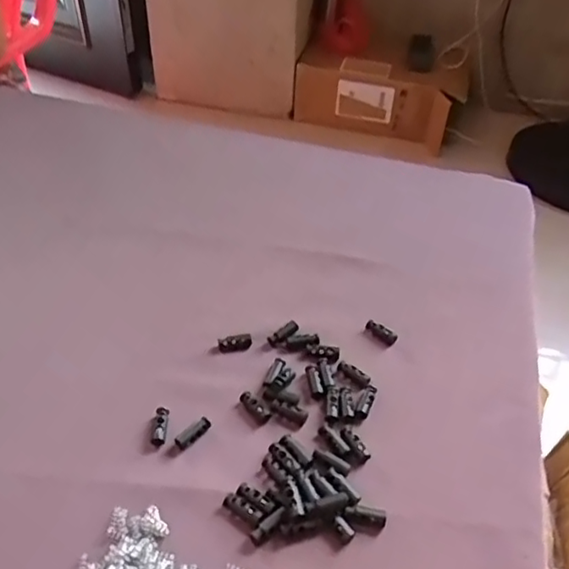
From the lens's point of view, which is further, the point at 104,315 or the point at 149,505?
the point at 104,315

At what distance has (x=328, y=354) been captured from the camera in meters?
0.44

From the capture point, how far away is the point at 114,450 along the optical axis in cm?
38.1

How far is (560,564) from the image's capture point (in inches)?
28.32

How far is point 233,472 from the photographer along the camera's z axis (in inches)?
14.50

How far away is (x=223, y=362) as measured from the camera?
434 mm

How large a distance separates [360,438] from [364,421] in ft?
0.05

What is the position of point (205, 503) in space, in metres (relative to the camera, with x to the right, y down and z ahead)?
(-0.046, 0.128, 0.353)

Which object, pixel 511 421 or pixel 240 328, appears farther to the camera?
pixel 240 328

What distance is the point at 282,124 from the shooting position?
204.1 cm

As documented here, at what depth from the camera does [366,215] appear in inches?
29.03

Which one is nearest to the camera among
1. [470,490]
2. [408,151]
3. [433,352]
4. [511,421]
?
[470,490]

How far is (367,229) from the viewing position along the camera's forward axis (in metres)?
0.75

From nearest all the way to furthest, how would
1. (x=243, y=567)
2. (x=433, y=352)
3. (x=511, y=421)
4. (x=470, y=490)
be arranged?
(x=243, y=567), (x=470, y=490), (x=511, y=421), (x=433, y=352)

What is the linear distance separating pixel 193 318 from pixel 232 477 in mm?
154

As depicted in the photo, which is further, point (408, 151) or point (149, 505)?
point (408, 151)

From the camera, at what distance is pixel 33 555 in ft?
1.09

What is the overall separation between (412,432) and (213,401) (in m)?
0.13

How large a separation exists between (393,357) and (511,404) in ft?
0.28

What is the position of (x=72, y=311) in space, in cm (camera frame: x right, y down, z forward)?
(-17.0, 2.1, 48.7)

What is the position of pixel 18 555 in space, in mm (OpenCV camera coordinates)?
(-146, 148, 332)

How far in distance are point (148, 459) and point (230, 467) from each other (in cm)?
5.2

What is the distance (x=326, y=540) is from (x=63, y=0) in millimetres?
2151
